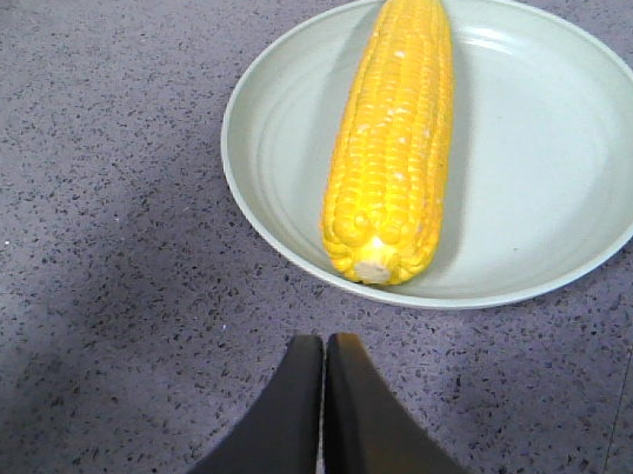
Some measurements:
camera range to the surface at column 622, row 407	21.0 cm.
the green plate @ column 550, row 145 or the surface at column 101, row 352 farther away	The green plate @ column 550, row 145.
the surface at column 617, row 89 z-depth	27.5 cm.
